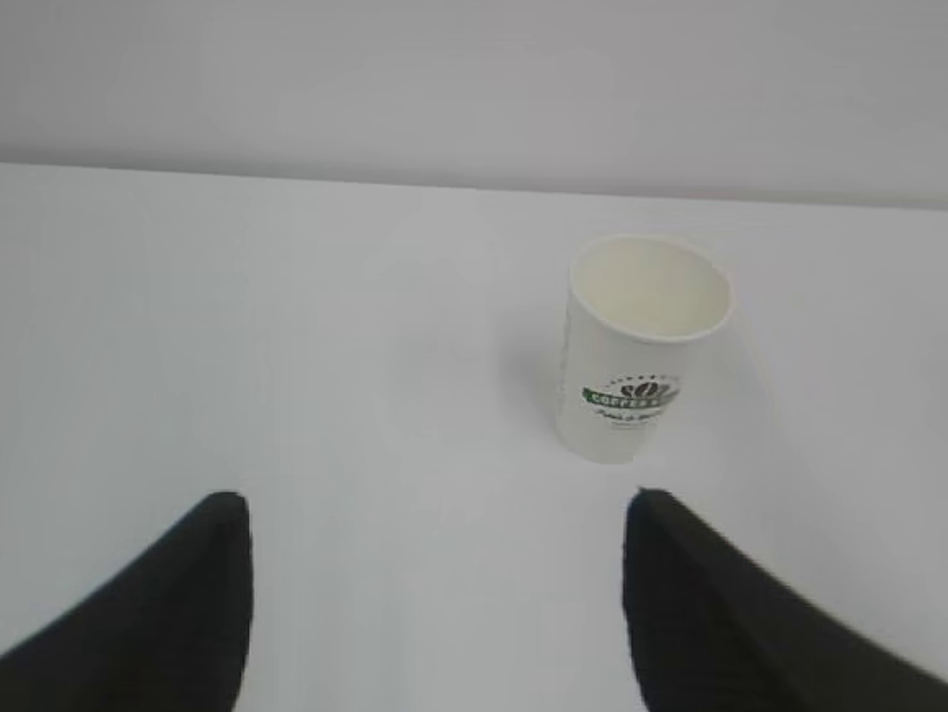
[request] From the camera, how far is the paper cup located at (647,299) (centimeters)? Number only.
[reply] 47.5
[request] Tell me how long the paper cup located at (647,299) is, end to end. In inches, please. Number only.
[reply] 5.1
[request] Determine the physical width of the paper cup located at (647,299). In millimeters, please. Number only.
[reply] 74
